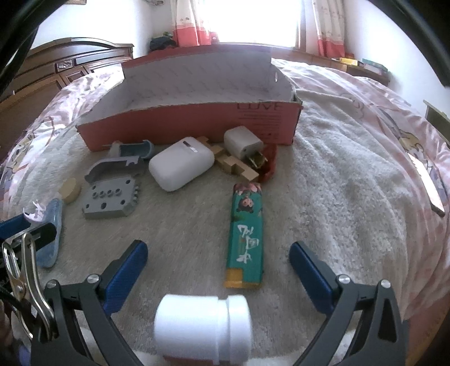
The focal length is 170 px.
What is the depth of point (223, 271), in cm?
10.5
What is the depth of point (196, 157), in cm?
14.1
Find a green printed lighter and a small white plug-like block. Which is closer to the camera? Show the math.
Green printed lighter: at (246, 254), depth ~ 10.1 cm
Small white plug-like block: at (241, 142), depth ~ 14.3 cm
Comparison: 10.1 < 14.3
Closer to the camera: green printed lighter
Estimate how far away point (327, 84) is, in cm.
29.6
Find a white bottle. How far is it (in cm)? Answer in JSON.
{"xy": [211, 328], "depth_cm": 5.8}
